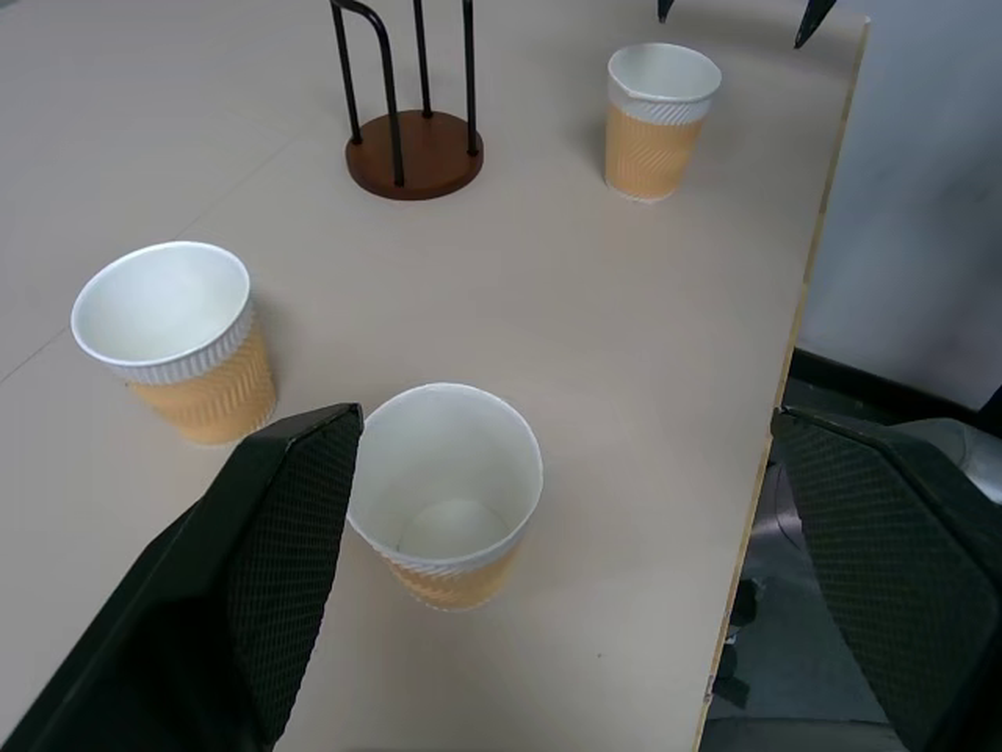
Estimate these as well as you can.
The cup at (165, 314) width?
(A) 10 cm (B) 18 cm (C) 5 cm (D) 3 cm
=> (A) 10 cm
